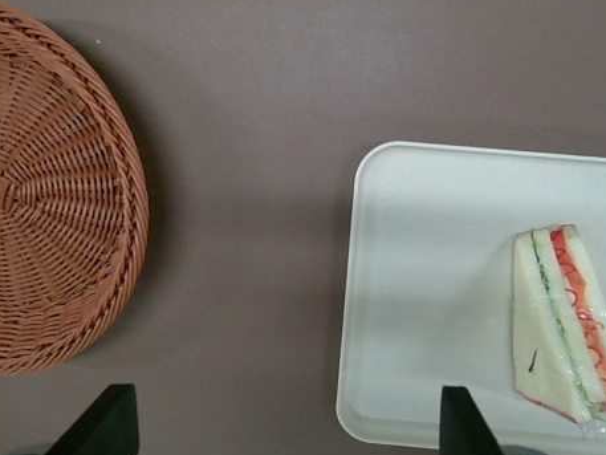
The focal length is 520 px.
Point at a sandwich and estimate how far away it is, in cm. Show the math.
Position in the image: (568, 353)
Endpoints: (533, 229), (585, 434)
Apparent size = √((585 − 533)² + (434 − 229)²) = 211 px
Real size ≈ 15.5 cm
Distance from the camera = focal length × real size / apparent size = 520 × 15.5 / 211 = 38.2 cm
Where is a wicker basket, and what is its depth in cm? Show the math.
Position in the image: (25, 196)
Endpoints: (25, 15), (25, 370)
Apparent size = 370 − 15 = 355 px
Real size ≈ 27.0 cm
Distance from the camera = focal length × real size / apparent size = 520 × 27.0 / 355 = 39.5 cm
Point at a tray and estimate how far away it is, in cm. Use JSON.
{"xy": [440, 210], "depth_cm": 41.8}
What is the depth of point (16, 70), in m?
0.402
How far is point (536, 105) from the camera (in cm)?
39.7
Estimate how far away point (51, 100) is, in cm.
40.4
